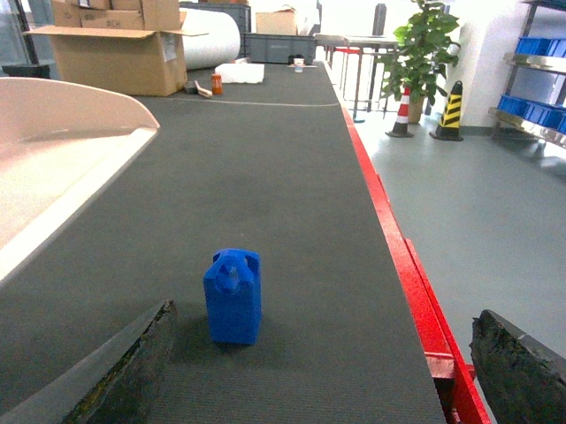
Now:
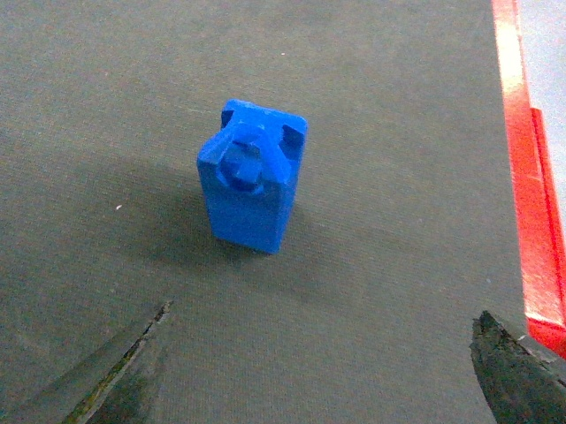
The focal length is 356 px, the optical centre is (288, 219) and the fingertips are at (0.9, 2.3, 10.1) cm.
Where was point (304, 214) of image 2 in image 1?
[270, 319]
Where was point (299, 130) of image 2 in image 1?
[255, 258]
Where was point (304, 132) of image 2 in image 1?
[259, 260]
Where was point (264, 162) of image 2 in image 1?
[239, 273]
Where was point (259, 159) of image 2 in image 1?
[236, 277]
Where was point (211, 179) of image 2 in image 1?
[211, 289]
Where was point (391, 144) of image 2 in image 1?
[318, 272]
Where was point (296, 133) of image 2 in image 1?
[254, 260]
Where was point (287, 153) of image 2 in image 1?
[251, 270]
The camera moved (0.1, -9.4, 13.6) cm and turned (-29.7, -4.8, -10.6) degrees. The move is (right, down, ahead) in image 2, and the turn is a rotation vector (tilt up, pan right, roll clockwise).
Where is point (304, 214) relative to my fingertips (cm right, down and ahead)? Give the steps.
Same point in image 1: (270, 319)
Lens distortion: small
With the camera's turn undone = (270, 319) rotated by (29.7, 4.8, 10.6) degrees = (300, 129)
Disparity in y = 129 - 214 = -85 px
Pixels from centre = 129 - 219 = -90 px
Depth = (focal length * move down - pixels from centre * move ahead) / disparity = (356 * (-9.4) - (-90) * 13.6) / (-85) = (-3346.4 - (-1224)) / (-85) = -2122.4 / (-85) = 25.0 cm
Right of the camera = (x - centre x) * depth / focal length = (304 - 288) * 25.0 / 356 = 1.1 cm
Down from the camera = (y - centre y) * depth / focal length = (214 - 219) * 25.0 / 356 = -0.4 cm
From the fingertips = (right, down, depth) - fingertips = (1.1, -0.4, 25.0) - (0.9, 2.3, 10.1) = (0.2, -2.7, 14.9) cm
Would closing now pinch that exact spot? no
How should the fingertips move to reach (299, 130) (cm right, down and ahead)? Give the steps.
Same point in image 1: (255, 258)
Lens distortion: small
With the camera's turn undone = (255, 258) rotated by (29.7, 4.8, 10.6) degrees = (295, 61)
Disparity in y = 61 - 130 = -69 px
Pixels from centre = 61 - 219 = -158 px
Depth = (focal length * move down - pixels from centre * move ahead) / disparity = (356 * (-9.4) - (-158) * 13.6) / (-69) = (-3346.4 - (-2148.8)) / (-69) = -1197.6 / (-69) = 17.4 cm
Right of the camera = (x - centre x) * depth / focal length = (299 - 288) * 17.4 / 356 = 0.5 cm
Down from the camera = (y - centre y) * depth / focal length = (130 - 219) * 17.4 / 356 = -4.3 cm
From the fingertips = (right, down, depth) - fingertips = (0.5, -4.3, 17.4) - (0.9, 2.3, 10.1) = (-0.4, -6.6, 7.3) cm
Would closing now pinch that exact spot? no
